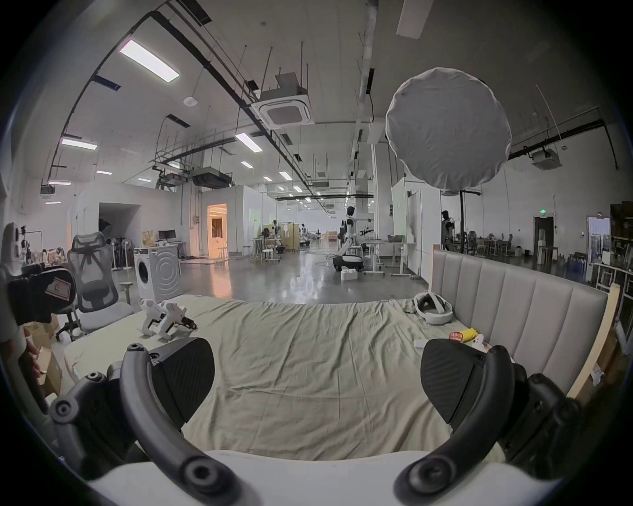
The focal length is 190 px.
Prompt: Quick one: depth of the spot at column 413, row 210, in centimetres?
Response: 369.7

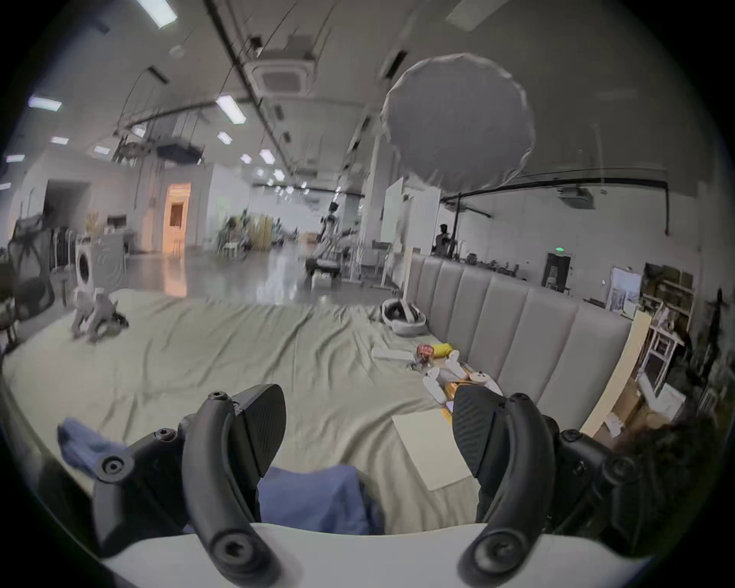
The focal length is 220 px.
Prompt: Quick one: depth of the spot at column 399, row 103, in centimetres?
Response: 86.1

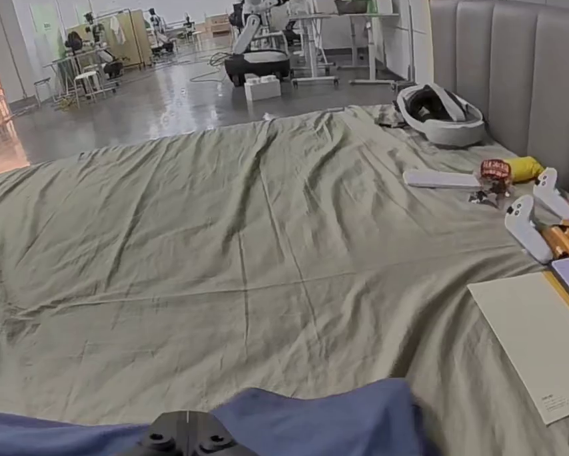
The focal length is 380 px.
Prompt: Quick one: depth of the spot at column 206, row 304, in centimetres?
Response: 46.6

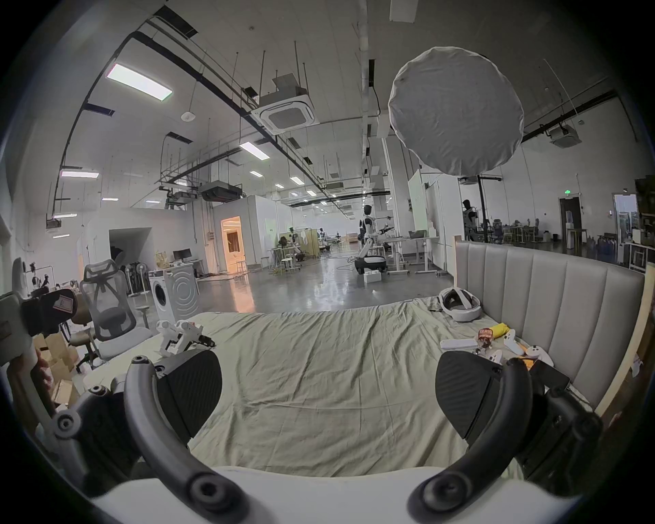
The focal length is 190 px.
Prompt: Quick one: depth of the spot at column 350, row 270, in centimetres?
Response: 513.2

